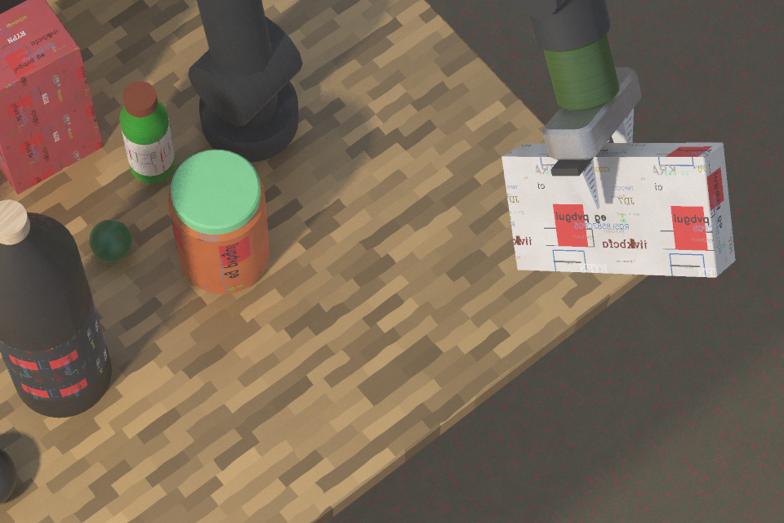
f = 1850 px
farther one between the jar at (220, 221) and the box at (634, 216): The jar.
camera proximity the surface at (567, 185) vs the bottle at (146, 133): The surface at (567, 185).
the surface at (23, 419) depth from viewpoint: 165 centimeters.
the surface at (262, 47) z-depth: 165 centimeters.
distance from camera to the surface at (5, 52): 160 centimeters.
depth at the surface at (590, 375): 250 centimeters.
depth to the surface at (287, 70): 169 centimeters.
